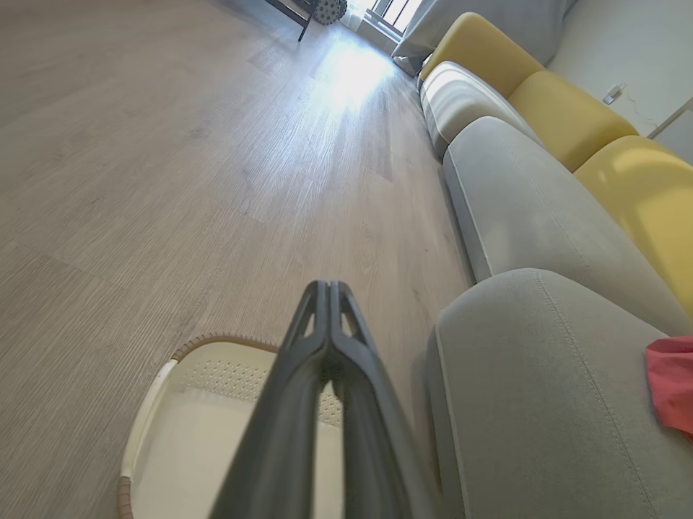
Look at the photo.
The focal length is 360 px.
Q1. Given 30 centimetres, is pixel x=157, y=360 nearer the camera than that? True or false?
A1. False.

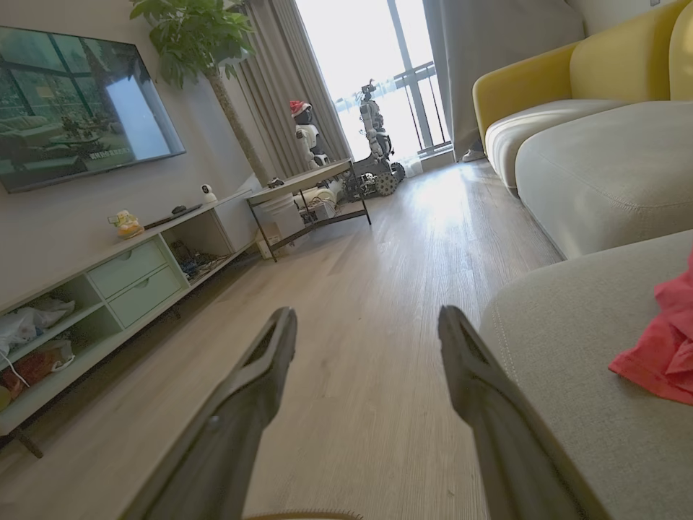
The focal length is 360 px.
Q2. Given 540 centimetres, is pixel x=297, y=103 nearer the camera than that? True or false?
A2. True.

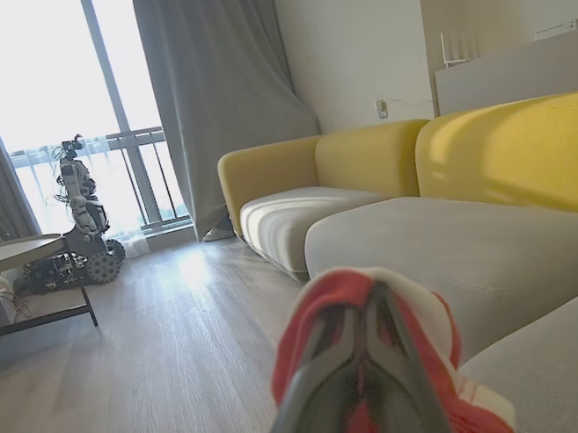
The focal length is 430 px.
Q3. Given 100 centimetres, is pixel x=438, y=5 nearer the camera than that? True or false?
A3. False.

